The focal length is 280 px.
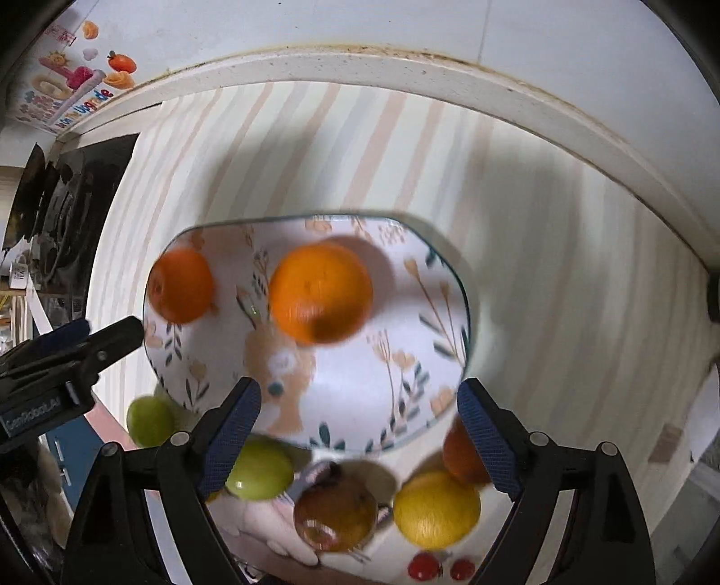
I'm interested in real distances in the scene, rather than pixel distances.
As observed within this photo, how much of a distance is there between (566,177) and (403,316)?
0.189 metres

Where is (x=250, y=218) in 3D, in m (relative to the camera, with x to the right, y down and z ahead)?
(-0.092, -0.075, 0.218)

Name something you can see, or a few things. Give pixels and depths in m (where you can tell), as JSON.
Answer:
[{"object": "floral plate", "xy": [360, 387], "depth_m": 0.190}, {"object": "brownish apple", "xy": [335, 512], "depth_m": 0.152}, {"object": "black gas stove", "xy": [66, 211]}, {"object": "yellow lemon", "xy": [436, 509], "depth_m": 0.136}]

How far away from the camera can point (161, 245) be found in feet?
0.780

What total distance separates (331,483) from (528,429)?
0.158 metres

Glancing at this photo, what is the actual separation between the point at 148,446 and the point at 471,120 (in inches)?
16.58

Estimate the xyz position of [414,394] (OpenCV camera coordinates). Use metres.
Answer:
(0.037, 0.059, 0.177)

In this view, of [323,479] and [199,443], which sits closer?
[199,443]

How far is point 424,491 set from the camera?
15.0cm

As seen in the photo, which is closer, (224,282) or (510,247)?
(510,247)

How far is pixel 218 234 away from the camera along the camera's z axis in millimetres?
196

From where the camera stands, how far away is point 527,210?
0.178 meters

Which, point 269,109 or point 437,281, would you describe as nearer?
point 437,281

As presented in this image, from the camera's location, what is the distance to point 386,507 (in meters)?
0.192

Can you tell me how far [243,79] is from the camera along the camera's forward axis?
0.710ft

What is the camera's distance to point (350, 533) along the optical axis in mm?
145

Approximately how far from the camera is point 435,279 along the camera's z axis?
0.168 metres

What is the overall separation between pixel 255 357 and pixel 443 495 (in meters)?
0.169
